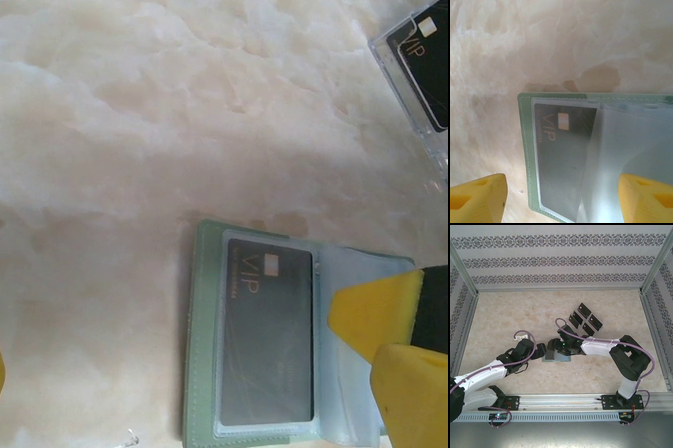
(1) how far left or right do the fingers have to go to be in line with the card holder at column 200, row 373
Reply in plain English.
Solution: About 0.6 cm right.
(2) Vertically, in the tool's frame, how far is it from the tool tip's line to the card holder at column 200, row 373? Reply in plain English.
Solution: Go 6.1 cm down.
